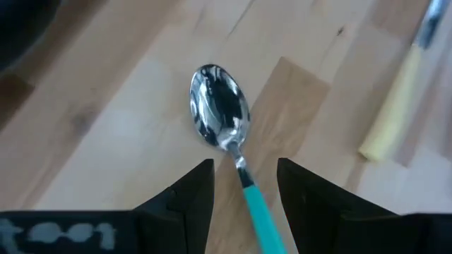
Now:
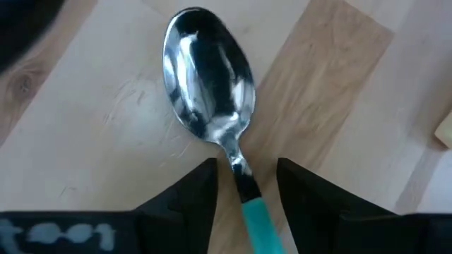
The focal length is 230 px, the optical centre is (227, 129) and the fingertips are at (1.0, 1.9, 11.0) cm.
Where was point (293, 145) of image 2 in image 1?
[269, 159]
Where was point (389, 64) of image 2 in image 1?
[326, 106]
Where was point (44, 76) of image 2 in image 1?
[96, 114]
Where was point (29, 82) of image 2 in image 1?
[85, 118]
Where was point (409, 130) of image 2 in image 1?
[343, 149]
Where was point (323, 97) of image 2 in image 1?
[287, 128]
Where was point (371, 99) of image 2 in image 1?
[317, 129]
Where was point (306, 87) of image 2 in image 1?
[276, 121]
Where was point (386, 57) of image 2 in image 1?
[324, 101]
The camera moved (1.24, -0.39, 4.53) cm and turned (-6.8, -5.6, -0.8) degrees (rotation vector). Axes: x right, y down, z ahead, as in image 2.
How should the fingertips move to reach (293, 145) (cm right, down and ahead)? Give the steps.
Same point in image 1: (269, 159)
Lens distortion: small
With the camera's turn undone = (269, 159) rotated by (6.8, 5.6, 0.8) degrees = (292, 133)
Disparity in y = 133 - 145 = -12 px
Pixels from centre = 133 - 129 = 4 px
Depth = (focal length * move down - pixels from centre * move ahead) / disparity = (230 * (-0.39) - 4 * 4.53) / (-12) = (-89.7 - 18.12) / (-12) = -107.82 / (-12) = 9.0 cm
Right of the camera = (x - centre x) * depth / focal length = (293 - 227) * 9.0 / 230 = 2.6 cm
Down from the camera = (y - centre y) * depth / focal length = (145 - 129) * 9.0 / 230 = 0.6 cm
Offset = (right, down, depth) - fingertips = (2.6, 0.6, 9.0) - (1.0, 1.9, 11.0) = (1.6, -1.3, -2.0) cm
Is that point where the fingertips would close? no
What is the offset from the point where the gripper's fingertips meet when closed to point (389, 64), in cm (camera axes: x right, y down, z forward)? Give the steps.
Same point in image 1: (326, 106)
Lens distortion: small
With the camera's turn undone = (326, 106) rotated by (6.8, 5.6, 0.8) degrees = (357, 78)
Disparity in x = 357 - 389 = -32 px
Pixels from centre = 357 - 227 = 130 px
Depth = (focal length * move right - pixels from centre * move ahead) / disparity = (230 * 1.24 - 130 * 4.53) / (-32) = (285.2 - 588.9) / (-32) = -303.7 / (-32) = 9.5 cm
Right of the camera = (x - centre x) * depth / focal length = (389 - 227) * 9.5 / 230 = 6.7 cm
Down from the camera = (y - centre y) * depth / focal length = (64 - 129) * 9.5 / 230 = -2.7 cm
Offset = (right, down, depth) - fingertips = (6.7, -2.7, 9.5) - (1.0, 1.9, 11.0) = (5.7, -4.6, -1.5) cm
Is that point where the fingertips would close? no
